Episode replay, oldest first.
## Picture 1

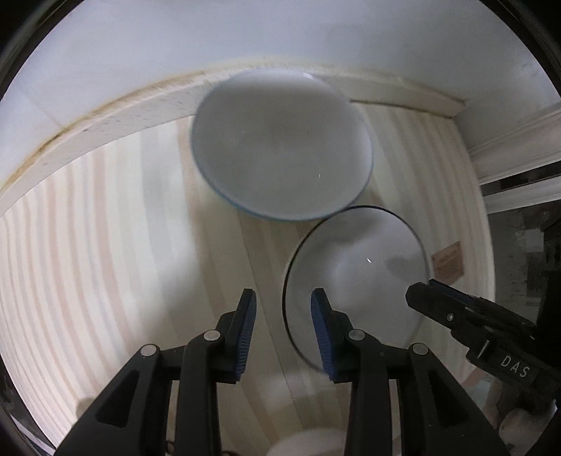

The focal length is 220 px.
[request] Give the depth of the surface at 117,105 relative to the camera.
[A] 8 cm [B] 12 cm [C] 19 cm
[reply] B
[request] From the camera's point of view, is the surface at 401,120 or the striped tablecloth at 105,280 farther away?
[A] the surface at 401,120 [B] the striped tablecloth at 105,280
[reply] A
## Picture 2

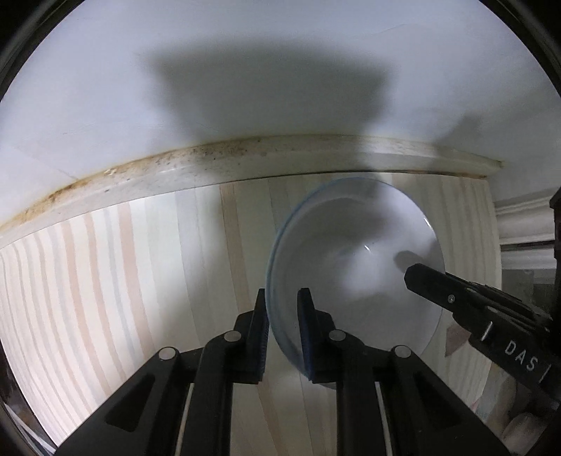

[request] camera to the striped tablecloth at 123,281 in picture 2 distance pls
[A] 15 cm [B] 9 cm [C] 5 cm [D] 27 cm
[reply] A
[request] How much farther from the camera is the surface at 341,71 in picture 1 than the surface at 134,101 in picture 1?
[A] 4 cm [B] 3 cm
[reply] A
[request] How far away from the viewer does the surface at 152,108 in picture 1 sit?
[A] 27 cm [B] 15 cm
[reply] B
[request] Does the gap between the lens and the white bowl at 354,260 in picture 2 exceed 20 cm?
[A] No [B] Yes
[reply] A
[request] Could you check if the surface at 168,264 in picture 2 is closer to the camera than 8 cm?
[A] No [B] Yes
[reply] A
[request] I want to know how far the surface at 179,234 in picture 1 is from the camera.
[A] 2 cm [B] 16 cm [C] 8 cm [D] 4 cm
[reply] B
